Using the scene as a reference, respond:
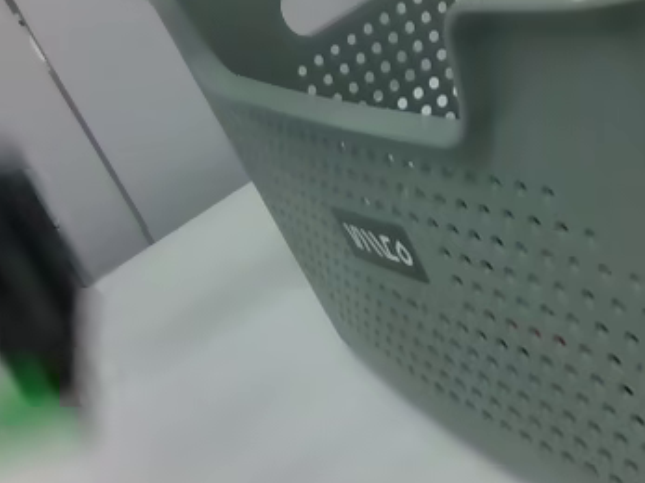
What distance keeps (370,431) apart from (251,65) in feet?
0.576

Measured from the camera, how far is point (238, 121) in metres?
0.442

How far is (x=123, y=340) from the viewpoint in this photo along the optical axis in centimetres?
66.3

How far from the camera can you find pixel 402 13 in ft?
1.813

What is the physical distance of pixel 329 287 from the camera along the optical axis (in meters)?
0.475

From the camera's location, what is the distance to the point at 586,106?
0.234 metres

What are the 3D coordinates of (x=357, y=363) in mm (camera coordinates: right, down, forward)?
(16, 57, 523)

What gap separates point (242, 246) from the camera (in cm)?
70.4

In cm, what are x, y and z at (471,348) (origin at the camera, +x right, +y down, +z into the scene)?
(4.8, 3.5, 36.3)

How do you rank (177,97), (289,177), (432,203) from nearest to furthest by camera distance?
(432,203) → (289,177) → (177,97)

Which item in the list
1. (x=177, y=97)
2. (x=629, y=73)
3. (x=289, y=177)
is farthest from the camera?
(x=177, y=97)

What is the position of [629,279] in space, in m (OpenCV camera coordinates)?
(0.072, 0.009, 0.261)

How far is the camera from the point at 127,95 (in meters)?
0.826

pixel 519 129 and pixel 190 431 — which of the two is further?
pixel 190 431

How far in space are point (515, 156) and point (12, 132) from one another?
602mm

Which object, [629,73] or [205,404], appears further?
[205,404]

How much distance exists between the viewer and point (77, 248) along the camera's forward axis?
84.1 centimetres

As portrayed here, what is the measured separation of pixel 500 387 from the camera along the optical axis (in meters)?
0.359

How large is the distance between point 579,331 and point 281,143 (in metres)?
0.150

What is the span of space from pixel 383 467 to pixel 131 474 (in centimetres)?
14.2

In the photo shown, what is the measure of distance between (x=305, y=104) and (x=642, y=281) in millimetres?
133

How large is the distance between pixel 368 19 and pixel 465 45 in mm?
307

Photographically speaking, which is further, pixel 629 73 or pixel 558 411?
pixel 558 411
